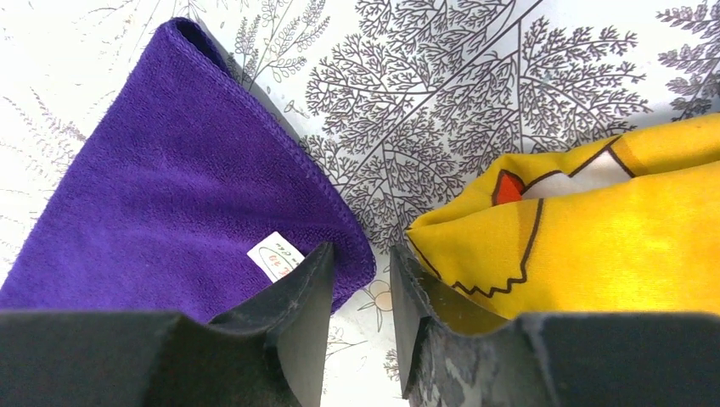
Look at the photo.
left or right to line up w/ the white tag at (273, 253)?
left

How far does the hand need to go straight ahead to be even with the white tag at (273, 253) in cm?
0.6 cm

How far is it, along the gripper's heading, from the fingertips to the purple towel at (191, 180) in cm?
3.3 cm

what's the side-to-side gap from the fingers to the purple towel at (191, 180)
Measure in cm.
left 7.7 cm

